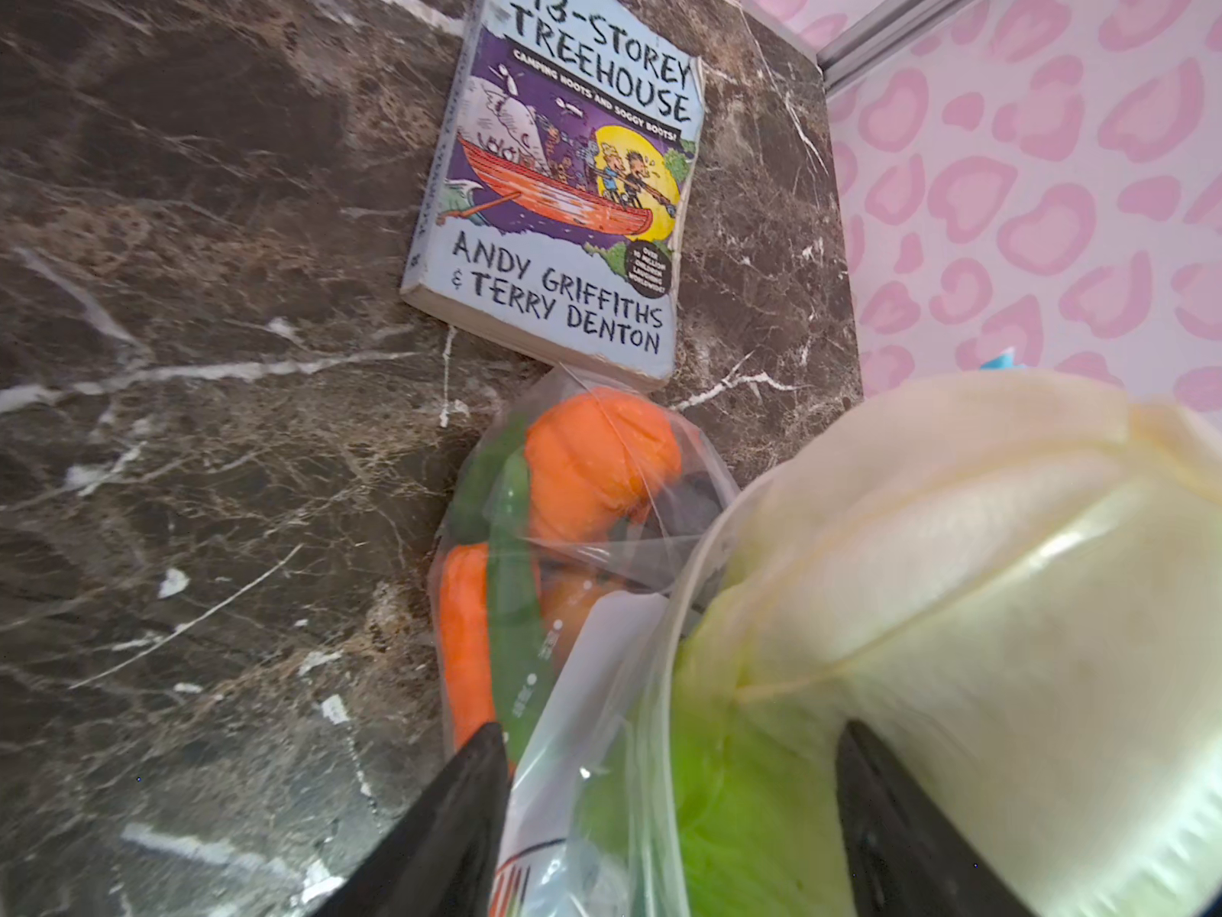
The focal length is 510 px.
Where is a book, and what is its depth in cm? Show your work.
Location: (547, 240)
Edges: (437, 147), (683, 209)
Size in pixels = √((683 − 437)² + (209 − 147)²) = 254 px
Real size ≈ 13.3 cm
Depth = focal length × real size / size in pixels = 510 × 13.3 / 254 = 26.7 cm
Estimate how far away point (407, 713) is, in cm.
21.4
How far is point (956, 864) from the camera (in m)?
0.061
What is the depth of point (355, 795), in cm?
19.9
